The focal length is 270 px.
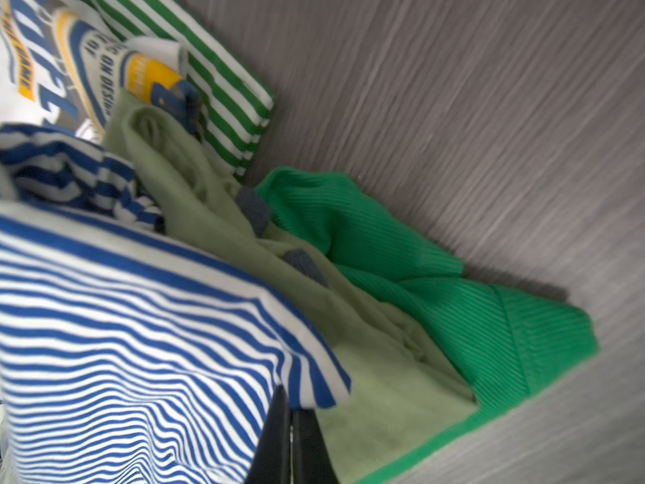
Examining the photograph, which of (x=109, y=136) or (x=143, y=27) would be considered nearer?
(x=109, y=136)

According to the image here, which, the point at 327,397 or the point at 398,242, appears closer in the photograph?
the point at 327,397

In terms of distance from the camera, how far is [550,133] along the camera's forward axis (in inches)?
3.67

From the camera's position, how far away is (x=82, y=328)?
86 mm

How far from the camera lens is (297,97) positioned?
0.125 m

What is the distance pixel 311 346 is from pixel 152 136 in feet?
0.316

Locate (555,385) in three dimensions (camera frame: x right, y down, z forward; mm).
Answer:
(91, 53, 114)

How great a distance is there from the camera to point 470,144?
0.103 metres

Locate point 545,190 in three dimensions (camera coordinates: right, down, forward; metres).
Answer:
(0.075, -0.016, 0.098)

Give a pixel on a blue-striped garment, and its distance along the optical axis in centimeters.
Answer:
[112, 335], 8.9 centimeters

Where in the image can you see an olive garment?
(364, 378)

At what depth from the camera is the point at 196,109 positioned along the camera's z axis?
0.128 meters

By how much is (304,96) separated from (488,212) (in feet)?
0.292

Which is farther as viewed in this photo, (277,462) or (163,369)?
(163,369)

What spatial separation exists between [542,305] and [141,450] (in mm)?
184

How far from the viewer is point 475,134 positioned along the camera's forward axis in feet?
0.333

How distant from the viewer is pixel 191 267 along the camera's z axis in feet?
0.265

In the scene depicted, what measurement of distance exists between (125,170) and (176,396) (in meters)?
0.084

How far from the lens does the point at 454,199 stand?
0.361 ft
